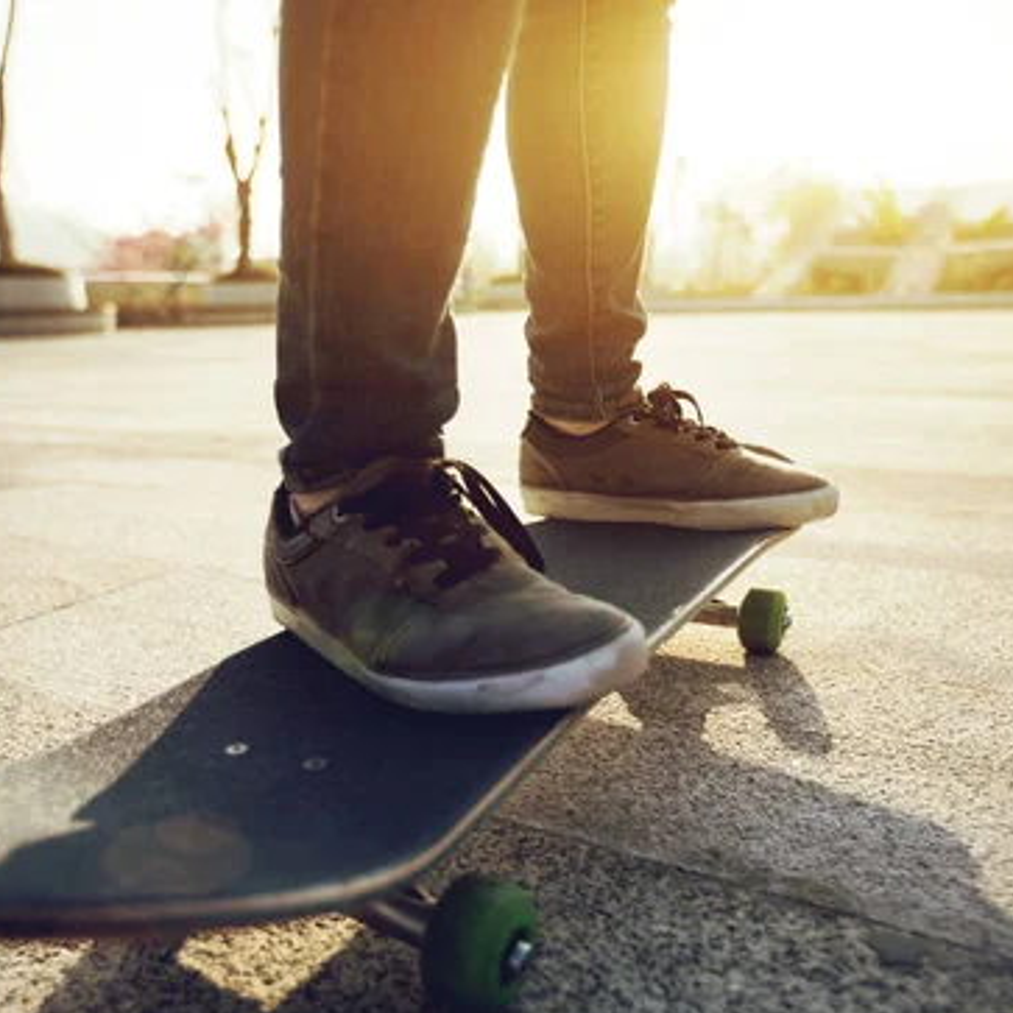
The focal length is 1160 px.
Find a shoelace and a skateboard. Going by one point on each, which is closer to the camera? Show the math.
Shoelace: at (442, 517), depth: about 80.0 cm
Skateboard: at (241, 799), depth: about 62.5 cm
Compare the depths: 62.5 < 80.0
Answer: skateboard
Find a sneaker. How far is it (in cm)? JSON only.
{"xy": [442, 595], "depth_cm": 74.9}
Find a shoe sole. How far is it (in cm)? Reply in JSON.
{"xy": [489, 687], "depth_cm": 69.8}
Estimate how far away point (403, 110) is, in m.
0.753
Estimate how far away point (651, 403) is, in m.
1.163
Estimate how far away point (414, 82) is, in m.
0.750
